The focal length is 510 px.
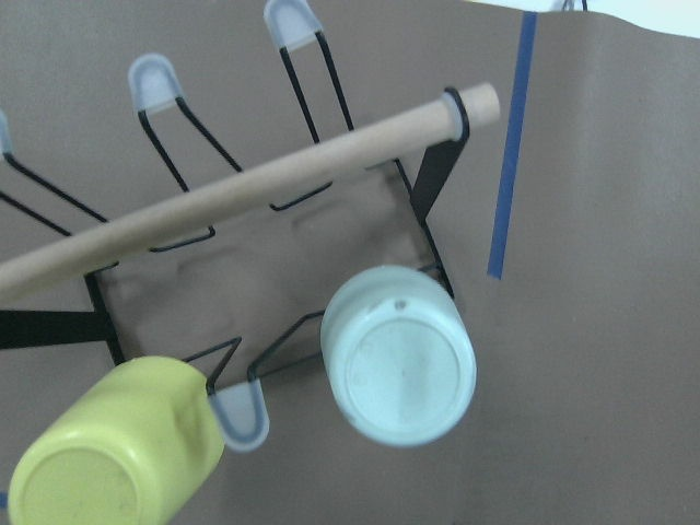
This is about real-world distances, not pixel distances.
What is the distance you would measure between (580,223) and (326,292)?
0.182 meters

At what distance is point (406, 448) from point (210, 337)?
149 millimetres

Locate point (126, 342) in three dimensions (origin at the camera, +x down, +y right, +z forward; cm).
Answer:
(5.2, -15.1, 34.3)

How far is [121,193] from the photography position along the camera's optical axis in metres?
0.360

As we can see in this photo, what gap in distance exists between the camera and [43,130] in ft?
1.203

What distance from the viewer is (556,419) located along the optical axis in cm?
33.4

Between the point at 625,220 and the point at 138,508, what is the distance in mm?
337

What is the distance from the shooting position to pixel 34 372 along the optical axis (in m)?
0.343

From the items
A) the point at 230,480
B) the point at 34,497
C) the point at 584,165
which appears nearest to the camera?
the point at 34,497

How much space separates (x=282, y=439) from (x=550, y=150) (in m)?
0.271

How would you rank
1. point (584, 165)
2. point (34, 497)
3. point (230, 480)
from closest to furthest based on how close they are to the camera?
point (34, 497) < point (230, 480) < point (584, 165)

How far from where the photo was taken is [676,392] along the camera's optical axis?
335mm

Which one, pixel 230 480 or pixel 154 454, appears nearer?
pixel 154 454

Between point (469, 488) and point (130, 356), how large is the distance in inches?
9.45

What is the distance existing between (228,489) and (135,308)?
0.443ft

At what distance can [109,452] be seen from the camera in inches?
7.37

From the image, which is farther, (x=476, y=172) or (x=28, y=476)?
(x=476, y=172)

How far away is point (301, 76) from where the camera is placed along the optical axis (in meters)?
0.369

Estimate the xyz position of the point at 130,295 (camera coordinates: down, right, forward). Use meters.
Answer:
(0.021, -0.150, 0.347)

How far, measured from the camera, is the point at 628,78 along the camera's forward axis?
364 mm

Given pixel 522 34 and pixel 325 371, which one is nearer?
pixel 325 371

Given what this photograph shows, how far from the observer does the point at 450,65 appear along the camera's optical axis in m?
0.369

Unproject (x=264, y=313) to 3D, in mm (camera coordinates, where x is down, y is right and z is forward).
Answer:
(32, -59, 345)
